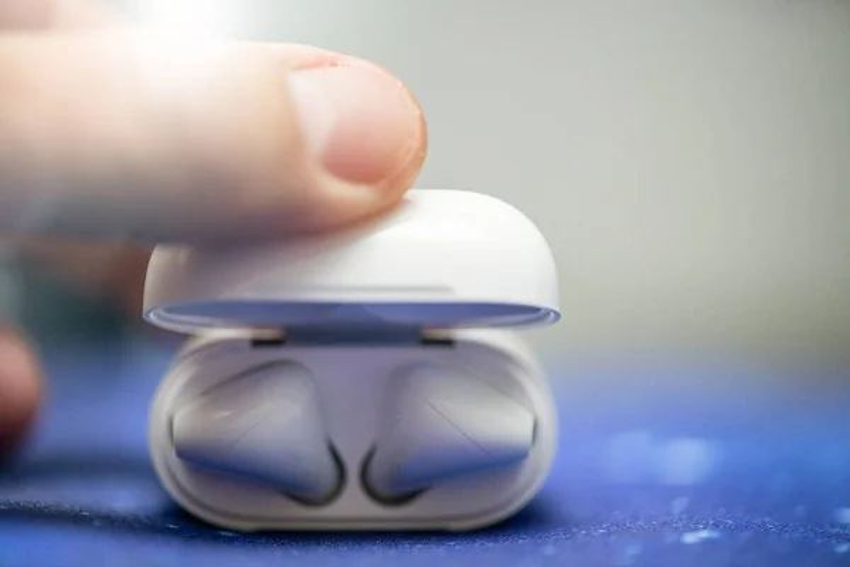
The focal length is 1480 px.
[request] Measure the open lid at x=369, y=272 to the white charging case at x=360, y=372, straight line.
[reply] 20 mm
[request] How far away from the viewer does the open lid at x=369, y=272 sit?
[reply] 151 mm
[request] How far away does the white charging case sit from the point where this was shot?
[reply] 168 mm
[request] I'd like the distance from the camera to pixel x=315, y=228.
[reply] 154 mm
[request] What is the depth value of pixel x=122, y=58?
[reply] 151 mm
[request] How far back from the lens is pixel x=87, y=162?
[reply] 148 mm
